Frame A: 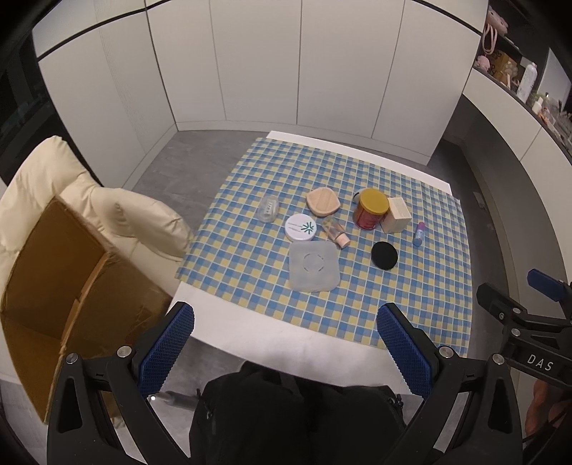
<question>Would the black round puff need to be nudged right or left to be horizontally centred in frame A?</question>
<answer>left</answer>
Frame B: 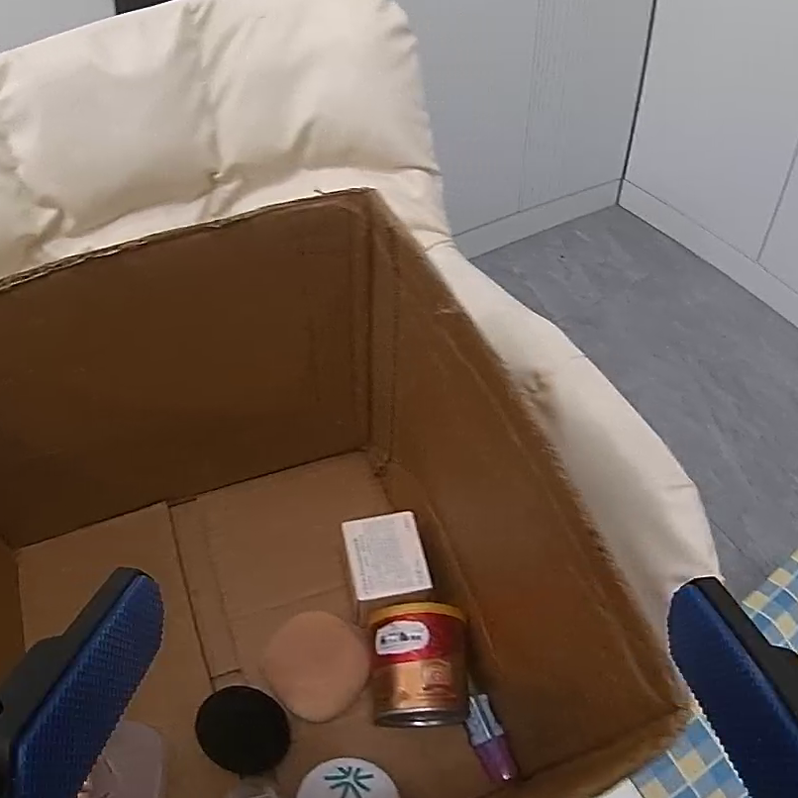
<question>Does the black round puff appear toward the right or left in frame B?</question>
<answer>left</answer>
